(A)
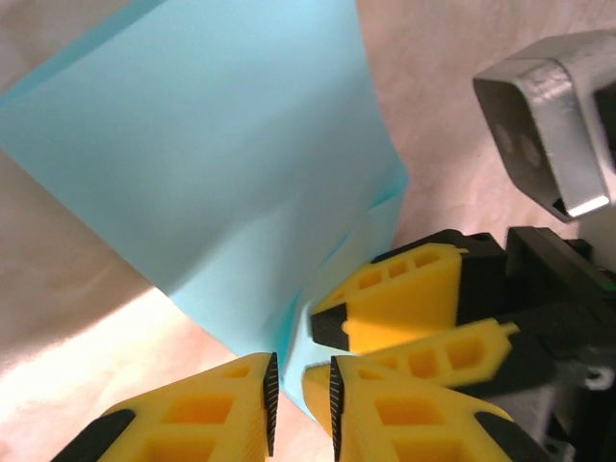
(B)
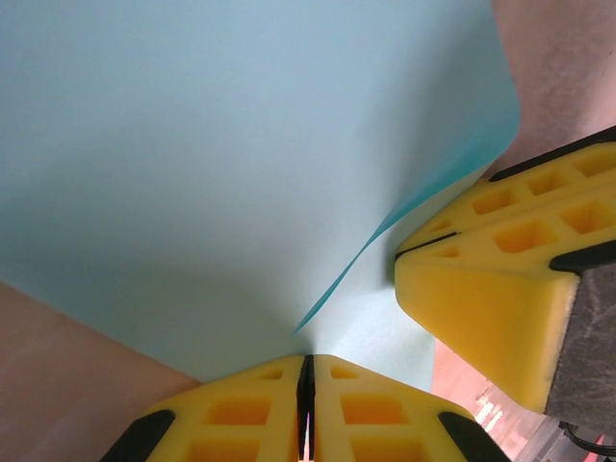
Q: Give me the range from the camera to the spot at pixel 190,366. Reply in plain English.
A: Estimated at 7.4 cm.
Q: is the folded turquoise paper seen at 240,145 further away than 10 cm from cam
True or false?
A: false
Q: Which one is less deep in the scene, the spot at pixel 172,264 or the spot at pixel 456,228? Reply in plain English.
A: The closer one is the spot at pixel 172,264.
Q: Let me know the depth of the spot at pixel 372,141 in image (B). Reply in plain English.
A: It's roughly 8.1 cm from the lens.
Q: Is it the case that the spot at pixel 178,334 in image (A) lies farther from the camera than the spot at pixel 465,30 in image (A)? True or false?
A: false
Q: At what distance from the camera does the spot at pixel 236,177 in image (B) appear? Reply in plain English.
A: It's 6.6 cm away.
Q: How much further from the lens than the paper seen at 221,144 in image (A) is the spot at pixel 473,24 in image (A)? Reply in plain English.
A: The gap is 5.9 cm.
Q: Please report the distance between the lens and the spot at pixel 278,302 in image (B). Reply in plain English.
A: That's 8.2 cm.
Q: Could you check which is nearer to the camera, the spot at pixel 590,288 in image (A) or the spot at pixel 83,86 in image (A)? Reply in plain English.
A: The spot at pixel 83,86 in image (A) is the nearer one.
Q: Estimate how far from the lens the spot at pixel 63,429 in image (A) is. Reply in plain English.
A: It's about 10.2 cm away.
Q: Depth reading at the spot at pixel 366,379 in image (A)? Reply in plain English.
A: 7.7 cm.
